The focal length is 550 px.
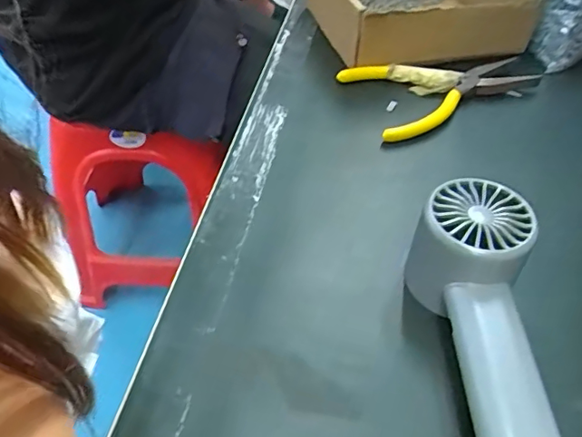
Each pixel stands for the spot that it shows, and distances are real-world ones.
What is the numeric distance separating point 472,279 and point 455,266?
10 millimetres

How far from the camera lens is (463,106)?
1.393 ft

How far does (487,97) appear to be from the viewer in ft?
1.437

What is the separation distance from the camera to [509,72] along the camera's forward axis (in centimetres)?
44.2

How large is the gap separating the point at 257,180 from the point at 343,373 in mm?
148

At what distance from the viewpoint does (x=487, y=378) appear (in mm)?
247

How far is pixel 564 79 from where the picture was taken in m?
0.458

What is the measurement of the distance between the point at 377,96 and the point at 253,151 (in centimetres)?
12.0

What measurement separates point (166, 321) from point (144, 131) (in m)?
0.662

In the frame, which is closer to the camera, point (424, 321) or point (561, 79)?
point (424, 321)

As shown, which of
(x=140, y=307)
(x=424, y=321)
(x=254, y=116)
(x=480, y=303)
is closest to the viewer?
(x=480, y=303)

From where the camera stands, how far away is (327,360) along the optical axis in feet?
0.883

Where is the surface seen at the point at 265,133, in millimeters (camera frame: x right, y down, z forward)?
(-19, -62, 404)

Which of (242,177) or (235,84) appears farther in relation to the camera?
(235,84)

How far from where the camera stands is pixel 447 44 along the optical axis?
1.532 feet

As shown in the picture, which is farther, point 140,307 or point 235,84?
point 140,307

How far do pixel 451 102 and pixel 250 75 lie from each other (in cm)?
42.2

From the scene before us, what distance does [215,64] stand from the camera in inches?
31.68

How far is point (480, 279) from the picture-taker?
0.266 meters

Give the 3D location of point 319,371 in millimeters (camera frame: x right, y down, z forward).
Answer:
(14, 73, 266)

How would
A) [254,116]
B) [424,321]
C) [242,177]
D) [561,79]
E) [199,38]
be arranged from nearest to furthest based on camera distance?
[424,321] → [242,177] → [254,116] → [561,79] → [199,38]

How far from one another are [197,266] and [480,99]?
26.7 cm

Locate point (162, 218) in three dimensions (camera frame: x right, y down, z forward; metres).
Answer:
(-0.331, 0.001, 1.430)
